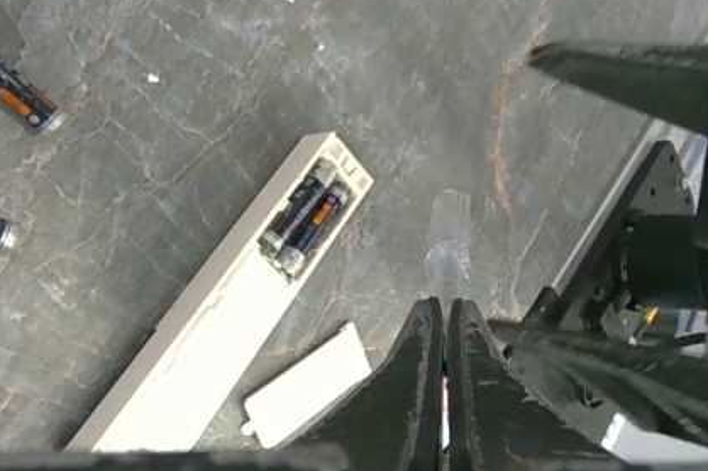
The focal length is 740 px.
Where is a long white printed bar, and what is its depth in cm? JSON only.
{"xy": [156, 409], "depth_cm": 23.8}
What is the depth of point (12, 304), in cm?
22.8
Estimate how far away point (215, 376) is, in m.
0.25
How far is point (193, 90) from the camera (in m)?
0.27
